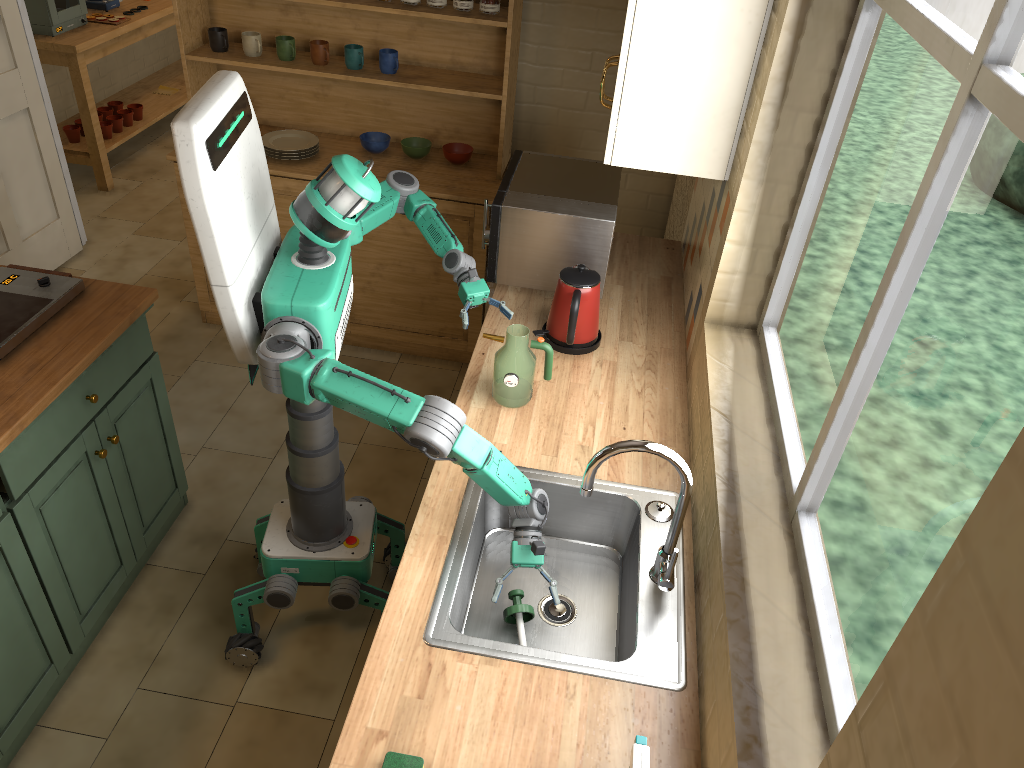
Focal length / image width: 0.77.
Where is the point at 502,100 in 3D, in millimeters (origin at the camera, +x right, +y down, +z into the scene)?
(-39, -1163, 3277)

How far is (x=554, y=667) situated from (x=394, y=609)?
335 millimetres

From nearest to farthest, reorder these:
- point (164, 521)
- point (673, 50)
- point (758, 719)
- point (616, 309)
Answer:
point (758, 719) → point (673, 50) → point (616, 309) → point (164, 521)

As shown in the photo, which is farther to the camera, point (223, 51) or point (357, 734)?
point (223, 51)

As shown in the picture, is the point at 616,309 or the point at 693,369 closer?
the point at 693,369

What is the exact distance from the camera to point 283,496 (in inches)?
120.02

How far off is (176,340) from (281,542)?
184.3cm

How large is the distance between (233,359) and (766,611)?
116.14 inches

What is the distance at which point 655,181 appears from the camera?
145.34 inches

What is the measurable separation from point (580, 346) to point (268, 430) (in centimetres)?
160.3

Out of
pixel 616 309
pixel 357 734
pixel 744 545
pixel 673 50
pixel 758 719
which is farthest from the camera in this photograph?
pixel 616 309

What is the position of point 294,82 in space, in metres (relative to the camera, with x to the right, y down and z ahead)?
(-0.991, -1.373, 3.638)

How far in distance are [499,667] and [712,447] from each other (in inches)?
25.83

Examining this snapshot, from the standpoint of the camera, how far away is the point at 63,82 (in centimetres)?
532.5

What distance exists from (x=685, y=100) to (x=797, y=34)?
0.34 metres

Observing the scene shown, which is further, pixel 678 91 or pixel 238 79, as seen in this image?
pixel 678 91

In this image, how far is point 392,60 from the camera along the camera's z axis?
3.34 m

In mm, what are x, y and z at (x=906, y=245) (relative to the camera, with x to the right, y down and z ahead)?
(595, -209, 1205)

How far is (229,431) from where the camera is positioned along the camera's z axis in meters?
3.32

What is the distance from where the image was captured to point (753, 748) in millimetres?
1186

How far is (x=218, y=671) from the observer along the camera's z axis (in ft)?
8.02

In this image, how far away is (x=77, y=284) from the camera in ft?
7.80

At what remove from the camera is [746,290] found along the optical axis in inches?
81.81
